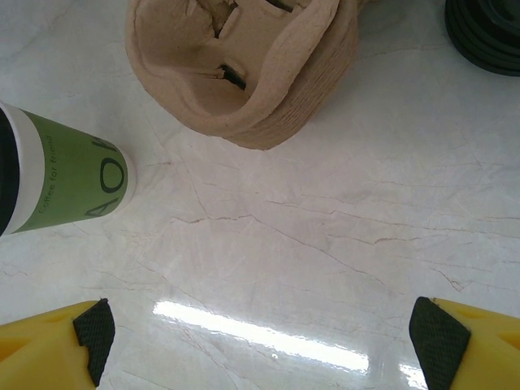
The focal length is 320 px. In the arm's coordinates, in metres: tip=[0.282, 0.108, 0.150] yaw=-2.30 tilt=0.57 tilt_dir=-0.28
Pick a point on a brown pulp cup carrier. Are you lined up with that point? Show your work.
Brown pulp cup carrier: pixel (242, 69)
Where the gripper would land: (314, 253)
Offset right in the picture: about -0.031 m
Offset up in the picture: about 0.112 m
Picture right, in the arm's axes = (cos(yaw), sin(yaw)) = (cos(-2.30), sin(-2.30)) = (-0.666, -0.746)
Picture up, in the arm's axes = (-sin(yaw), cos(yaw)) = (0.746, -0.666)
Move = offset right * picture right + offset up * picture up = -0.031 * (-0.666, -0.746) + 0.112 * (0.746, -0.666) = (0.104, -0.051) m
Goal = tip + move = (0.282, 0.108) + (0.104, -0.051) = (0.386, 0.057) m
Length of the move = sqrt(0.104^2 + (-0.051)^2) = 0.116 m
Lined up (within 0.02 m)? 0.116 >= 0.02, so no
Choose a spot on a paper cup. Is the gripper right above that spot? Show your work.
Paper cup: pixel (63, 175)
Where the gripper would land: (314, 253)
Offset right in the picture: about -0.143 m
Offset up in the picture: about 0.055 m
Picture right, in the arm's axes = (cos(yaw), sin(yaw)) = (cos(-2.30), sin(-2.30)) = (-0.666, -0.746)
Picture up, in the arm's axes = (-sin(yaw), cos(yaw)) = (0.746, -0.666)
Move = offset right * picture right + offset up * picture up = -0.143 * (-0.666, -0.746) + 0.055 * (0.746, -0.666) = (0.136, 0.070) m
Goal = tip + move = (0.282, 0.108) + (0.136, 0.070) = (0.418, 0.178) m
Length of the move = sqrt(0.136^2 + 0.070^2) = 0.153 m
Lined up (within 0.02 m)? 0.153 >= 0.02, so no
